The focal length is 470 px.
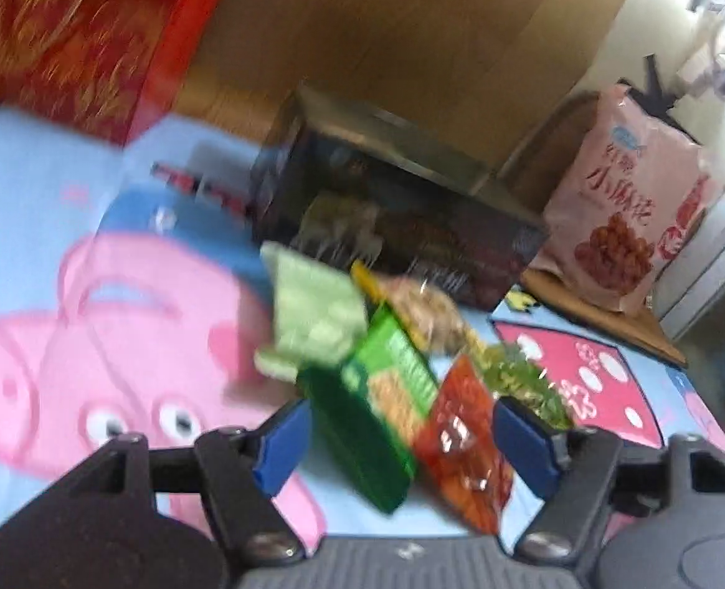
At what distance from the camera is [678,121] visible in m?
0.503

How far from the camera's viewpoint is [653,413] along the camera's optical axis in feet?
1.290

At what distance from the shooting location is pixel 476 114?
0.474 meters

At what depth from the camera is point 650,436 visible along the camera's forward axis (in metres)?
0.354

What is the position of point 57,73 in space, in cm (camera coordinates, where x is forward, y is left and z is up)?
(26.8, 23.8, 16.6)

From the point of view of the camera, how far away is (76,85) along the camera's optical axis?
277 mm

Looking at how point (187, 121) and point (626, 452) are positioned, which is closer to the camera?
point (626, 452)

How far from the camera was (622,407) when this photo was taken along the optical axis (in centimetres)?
37.0

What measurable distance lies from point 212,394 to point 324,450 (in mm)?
57

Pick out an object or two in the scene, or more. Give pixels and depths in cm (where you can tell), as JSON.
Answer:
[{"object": "red gift box", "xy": [87, 2], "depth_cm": 23.9}, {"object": "red packet", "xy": [464, 457], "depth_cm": 20.1}, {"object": "pale green packet", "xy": [317, 320], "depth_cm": 23.8}, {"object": "dark tin box", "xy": [398, 220], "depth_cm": 30.8}, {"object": "green box", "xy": [374, 407]}, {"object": "brown sesame packet", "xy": [430, 313], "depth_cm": 29.4}]

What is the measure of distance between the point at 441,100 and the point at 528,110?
4.03 inches

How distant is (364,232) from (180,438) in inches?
7.25

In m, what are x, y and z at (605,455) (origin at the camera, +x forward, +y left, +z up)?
(0.082, -0.049, -0.034)

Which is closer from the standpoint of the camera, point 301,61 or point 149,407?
point 149,407

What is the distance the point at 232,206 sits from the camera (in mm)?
319

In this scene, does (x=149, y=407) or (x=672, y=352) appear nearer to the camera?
(x=149, y=407)

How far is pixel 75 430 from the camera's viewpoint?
150 millimetres

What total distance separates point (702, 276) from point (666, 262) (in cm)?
25.6
